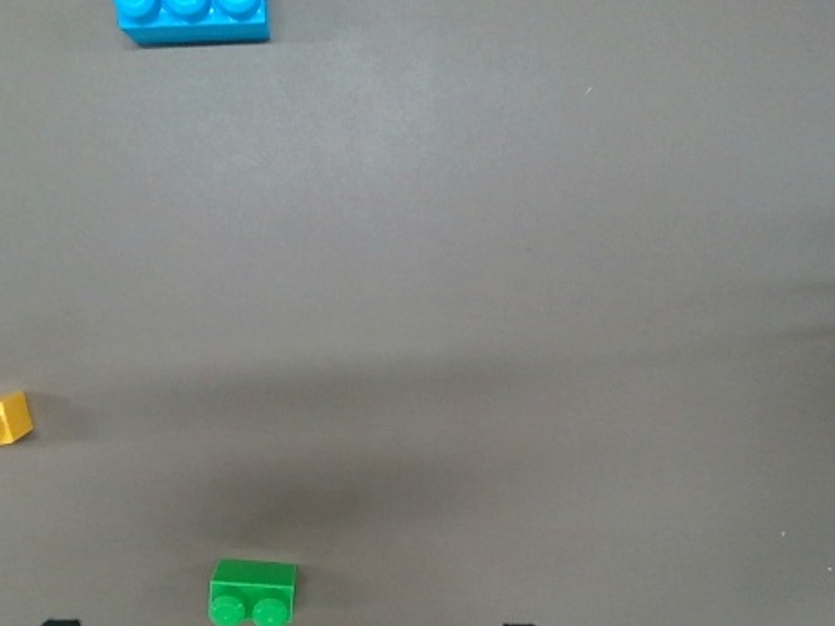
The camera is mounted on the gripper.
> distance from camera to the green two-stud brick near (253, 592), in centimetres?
around 53 cm
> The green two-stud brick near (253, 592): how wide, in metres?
around 0.06 m
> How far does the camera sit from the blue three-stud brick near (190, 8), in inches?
around 17 in
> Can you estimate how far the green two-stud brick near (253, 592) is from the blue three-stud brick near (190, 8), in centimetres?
around 40 cm
